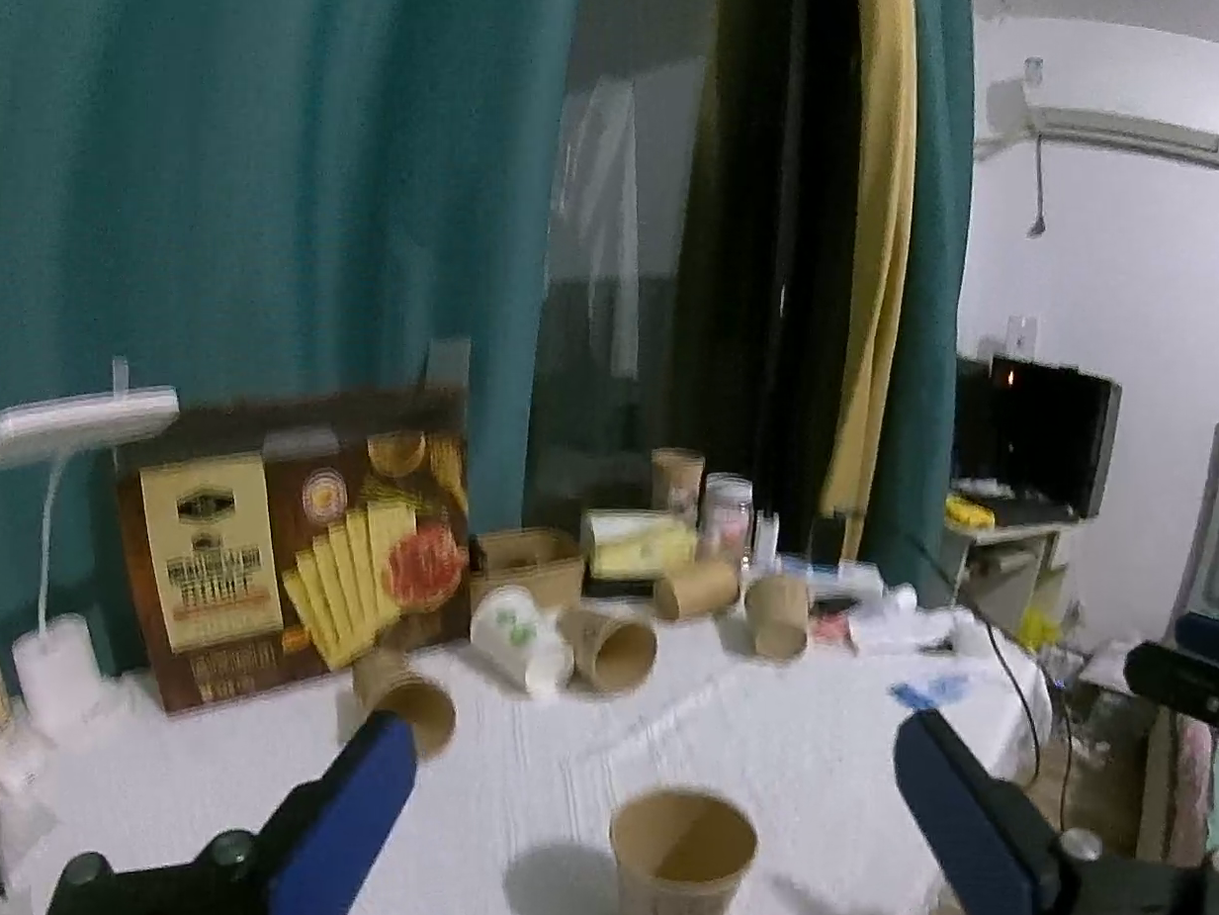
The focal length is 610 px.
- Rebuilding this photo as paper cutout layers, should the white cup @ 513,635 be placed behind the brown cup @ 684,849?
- Yes
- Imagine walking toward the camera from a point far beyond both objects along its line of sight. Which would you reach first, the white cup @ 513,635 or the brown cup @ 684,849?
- The white cup
